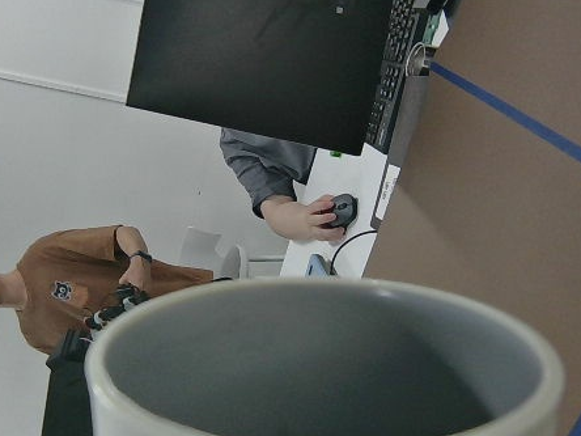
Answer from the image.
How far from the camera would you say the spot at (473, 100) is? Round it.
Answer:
0.63 m or so.
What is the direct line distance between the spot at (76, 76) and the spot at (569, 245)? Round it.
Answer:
Straight line: 2.37 m.
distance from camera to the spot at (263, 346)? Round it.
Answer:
The depth is 0.15 m.
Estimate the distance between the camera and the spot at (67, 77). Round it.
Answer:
Roughly 2.46 m.
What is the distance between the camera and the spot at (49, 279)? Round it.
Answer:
It's roughly 2.01 m from the lens.
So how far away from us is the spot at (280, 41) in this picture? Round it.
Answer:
0.76 m.
